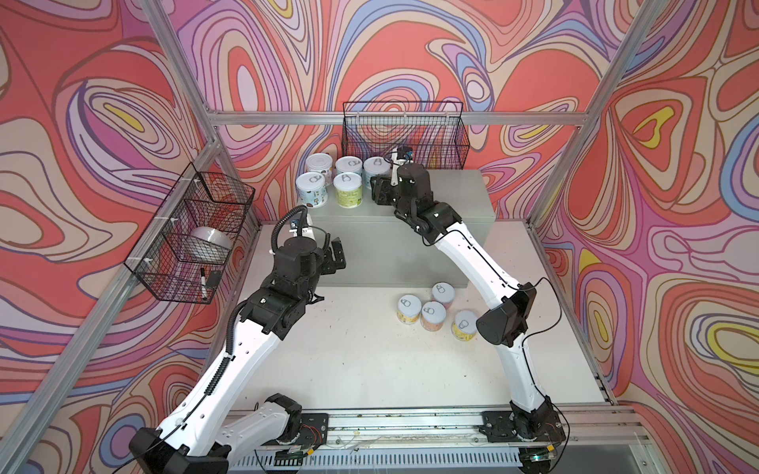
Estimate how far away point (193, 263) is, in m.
0.765
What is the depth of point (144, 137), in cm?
68.4
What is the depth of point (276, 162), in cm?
105.8
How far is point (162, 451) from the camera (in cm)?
41.6
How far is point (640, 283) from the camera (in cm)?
74.8
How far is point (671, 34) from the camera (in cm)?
67.9
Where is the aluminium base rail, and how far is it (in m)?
(584, 426), 0.771 m
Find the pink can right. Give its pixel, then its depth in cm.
(442, 292), 95.3 cm
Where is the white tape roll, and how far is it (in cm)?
(206, 243), 70.7 cm
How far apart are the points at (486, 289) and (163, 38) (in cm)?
98.4
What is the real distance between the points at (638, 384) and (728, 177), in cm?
53.6
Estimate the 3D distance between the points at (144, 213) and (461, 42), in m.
0.927
